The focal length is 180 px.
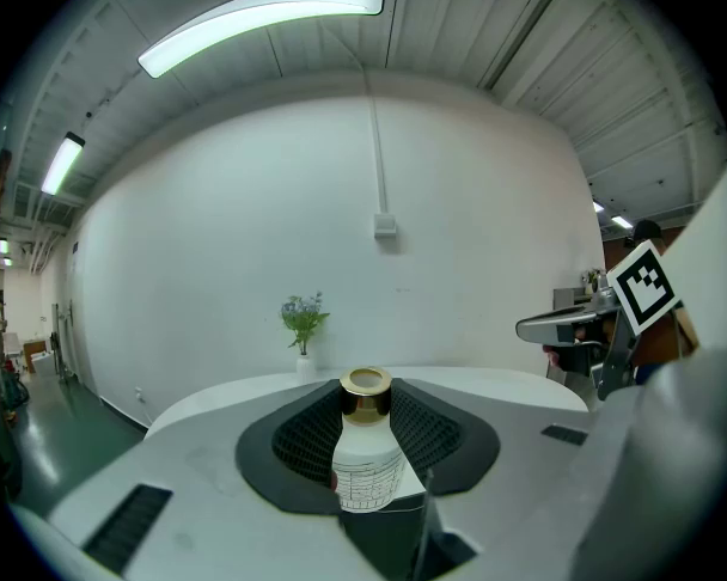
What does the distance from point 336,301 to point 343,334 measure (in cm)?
13.2

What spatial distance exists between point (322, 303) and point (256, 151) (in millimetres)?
836

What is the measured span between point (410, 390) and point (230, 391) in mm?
666

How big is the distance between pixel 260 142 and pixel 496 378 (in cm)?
144.3

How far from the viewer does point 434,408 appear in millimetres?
67

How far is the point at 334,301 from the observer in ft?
2.30

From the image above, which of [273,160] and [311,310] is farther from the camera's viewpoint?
[273,160]

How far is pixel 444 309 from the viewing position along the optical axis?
0.72 m

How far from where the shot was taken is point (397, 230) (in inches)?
28.17

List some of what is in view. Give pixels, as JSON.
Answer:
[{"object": "small bottle", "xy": [365, 465]}]

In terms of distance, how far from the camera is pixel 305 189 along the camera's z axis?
69.9cm

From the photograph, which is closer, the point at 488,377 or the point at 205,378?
the point at 488,377

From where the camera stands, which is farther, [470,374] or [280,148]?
[280,148]

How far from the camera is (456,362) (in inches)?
28.32

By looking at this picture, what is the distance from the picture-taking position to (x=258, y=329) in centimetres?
68.3

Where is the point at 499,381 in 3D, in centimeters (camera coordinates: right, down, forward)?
(43.7, 29.3, 46.5)

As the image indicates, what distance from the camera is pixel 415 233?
719 millimetres

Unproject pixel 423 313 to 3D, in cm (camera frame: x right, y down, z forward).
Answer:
(24.7, 9.5, 71.6)
